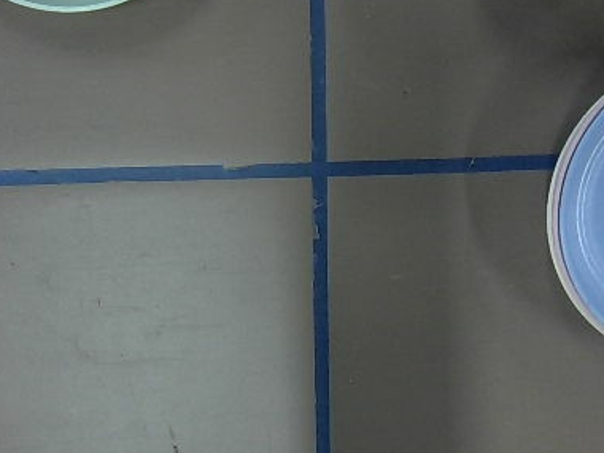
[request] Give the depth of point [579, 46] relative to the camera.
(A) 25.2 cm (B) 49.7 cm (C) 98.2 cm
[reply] B
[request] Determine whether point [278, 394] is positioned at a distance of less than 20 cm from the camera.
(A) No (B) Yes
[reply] A
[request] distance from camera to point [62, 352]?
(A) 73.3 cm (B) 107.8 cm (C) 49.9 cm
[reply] C
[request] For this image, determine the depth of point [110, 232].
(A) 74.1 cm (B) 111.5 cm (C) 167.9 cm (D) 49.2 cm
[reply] D
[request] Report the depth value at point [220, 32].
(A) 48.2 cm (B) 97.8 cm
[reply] A
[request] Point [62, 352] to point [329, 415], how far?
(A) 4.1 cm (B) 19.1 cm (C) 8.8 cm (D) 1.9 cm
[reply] B
